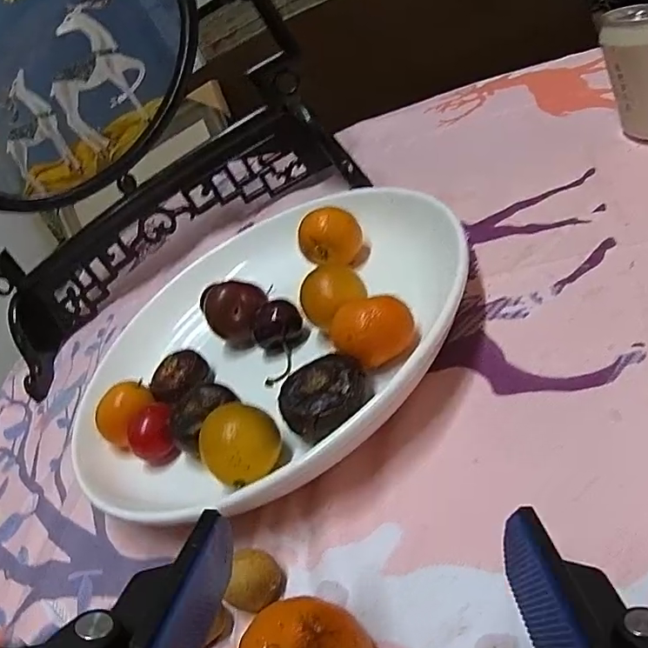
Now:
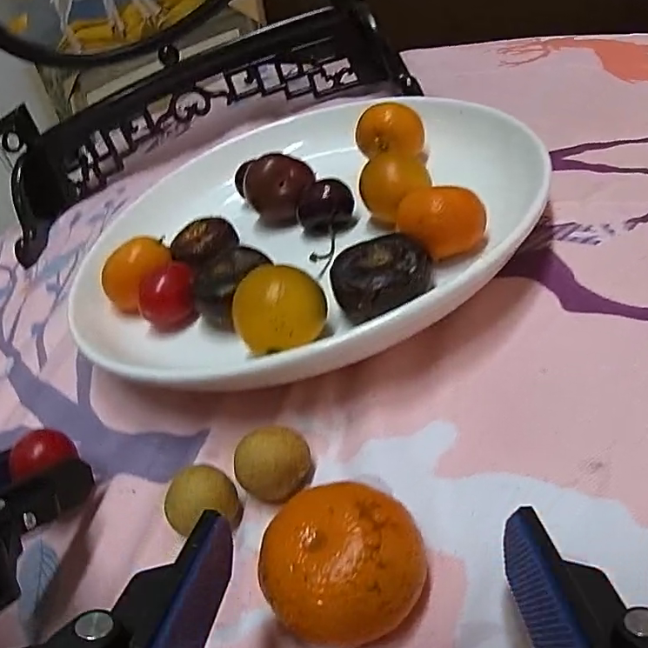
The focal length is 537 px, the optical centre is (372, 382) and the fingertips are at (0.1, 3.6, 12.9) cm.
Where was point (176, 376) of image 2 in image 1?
[164, 516]
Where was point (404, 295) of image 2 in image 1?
[343, 413]
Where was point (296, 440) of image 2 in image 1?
[263, 560]
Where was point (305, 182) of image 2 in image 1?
[257, 304]
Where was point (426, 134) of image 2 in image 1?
[363, 229]
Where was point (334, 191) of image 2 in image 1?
[282, 312]
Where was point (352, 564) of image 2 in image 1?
out of view
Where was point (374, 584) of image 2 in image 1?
out of view
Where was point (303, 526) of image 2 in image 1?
[263, 640]
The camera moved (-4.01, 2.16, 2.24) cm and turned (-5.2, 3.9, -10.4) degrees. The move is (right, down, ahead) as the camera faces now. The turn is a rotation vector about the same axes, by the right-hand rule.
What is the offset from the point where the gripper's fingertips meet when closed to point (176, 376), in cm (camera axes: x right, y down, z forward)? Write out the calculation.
Match in image 1: (164, 516)
Lens distortion: too large to triangulate
Depth ≈ 17.9 cm
Right of the camera ≈ -6.9 cm
Down from the camera ≈ -0.2 cm
From the fingertips = (right, down, depth) − fingertips = (-6.9, -0.2, 17.9) − (0.1, 3.6, 12.9) = (-7.0, -3.8, 5.0) cm
Between the fingers? no
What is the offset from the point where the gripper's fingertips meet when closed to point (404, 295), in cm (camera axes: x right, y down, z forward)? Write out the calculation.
Match in image 1: (343, 413)
Lens distortion: small
With the camera's turn undone = (343, 413) rotated by (5.2, -3.9, 10.4) degrees = (306, 355)
Shift in x = 306 − 404 = -98 px
Pixels from centre = 306 − 372 = -66 px
Depth = (focal length × move right − pixels from centre × move ahead) / shift = (537 × (-4.01) − (-66) × 2.24) / (-98) = (-2153.37 − (-147.84)) / (-98) = -2005.53 / (-98) = 20.5 cm
Right of the camera = (x − centre x) × depth / focal length = (404 − 372) × 20.5 / 537 = 1.2 cm
Down from the camera = (y − centre y) × depth / focal length = (295 − 382) × 20.5 / 537 = -3.3 cm
From the fingertips = (right, down, depth) − fingertips = (1.2, -3.3, 20.5) − (0.1, 3.6, 12.9) = (1.1, -6.9, 7.6) cm
Between the fingers? no
